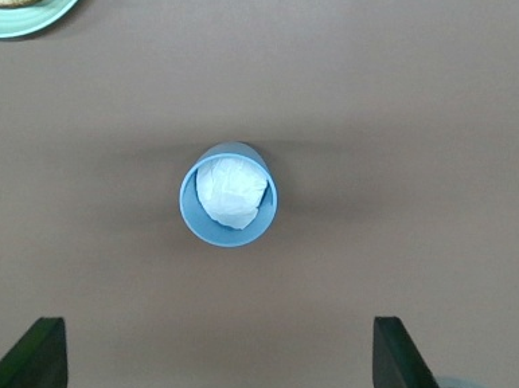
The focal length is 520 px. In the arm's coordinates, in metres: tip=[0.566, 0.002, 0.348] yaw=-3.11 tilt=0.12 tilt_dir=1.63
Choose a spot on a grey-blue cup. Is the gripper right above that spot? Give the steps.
Grey-blue cup: at (229, 195)
Spot straight below the gripper: (242, 118)
Gap right in the picture: about -0.012 m
Gap up in the picture: about -0.058 m
Picture right, in the arm's axes = (cos(yaw), sin(yaw)) = (cos(-3.11), sin(-3.11)) = (-1.000, -0.032)
Picture up, in the arm's axes = (-sin(yaw), cos(yaw)) = (0.032, -1.000)
Move = gap right * picture right + gap up * picture up = -0.012 * (-1.000, -0.032) + (-0.058) * (0.032, -1.000) = (0.010, 0.058) m
New position = tip + move = (0.566, 0.002) + (0.010, 0.058) = (0.576, 0.060) m
Distance to move = sqrt(0.010^2 + 0.058^2) = 0.059 m
Lined up (within 0.02 m)? 0.059 >= 0.02, so no
